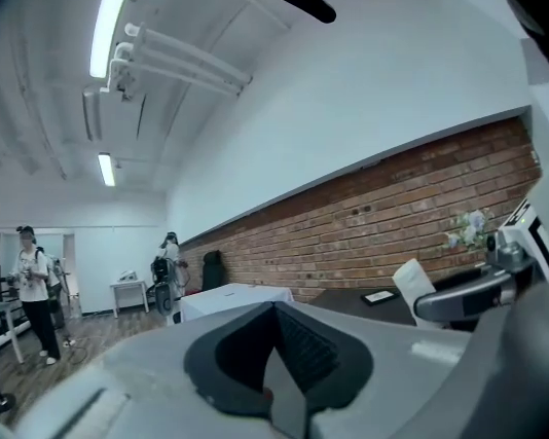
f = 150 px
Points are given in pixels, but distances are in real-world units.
**How much distance lies between pixel (279, 122) and pixel (351, 189), point to point? Roughly is fine.**
69 cm

**How much distance lies between pixel (336, 221) and pixel (300, 259), point to point? Roughly is fine.**
36 cm

**How much distance lies between pixel (182, 175) and pixel (223, 89), point to point? Roughly is fine.**
179 cm

